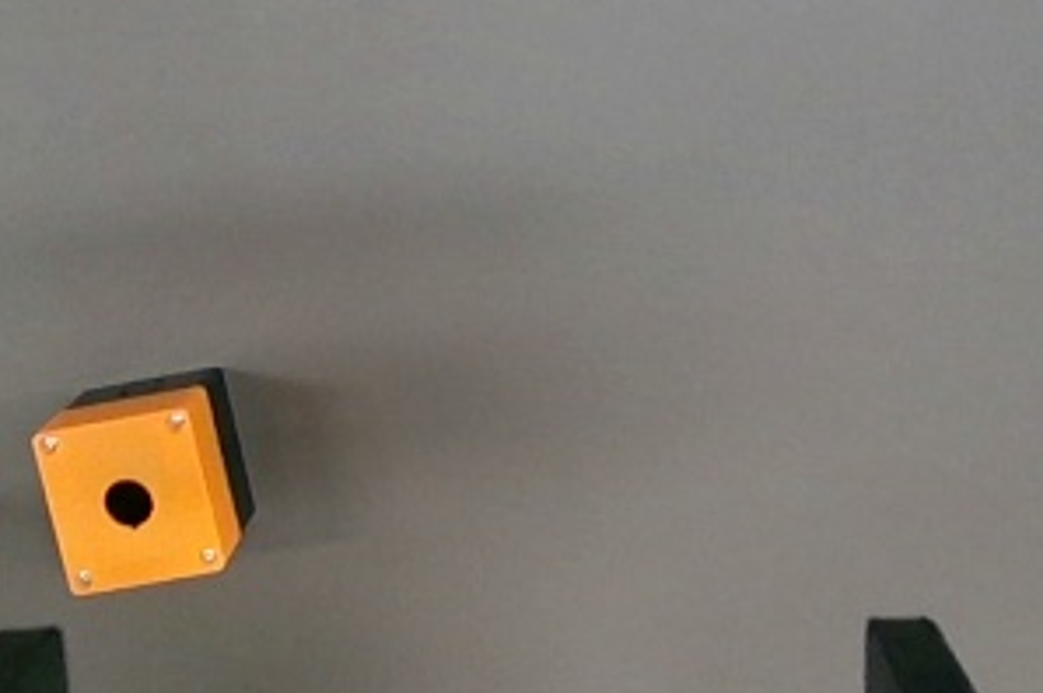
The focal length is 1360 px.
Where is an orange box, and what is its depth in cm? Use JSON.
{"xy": [148, 495], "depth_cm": 59.9}
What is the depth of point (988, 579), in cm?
66.2
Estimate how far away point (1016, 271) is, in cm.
64.0
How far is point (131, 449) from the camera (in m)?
0.59
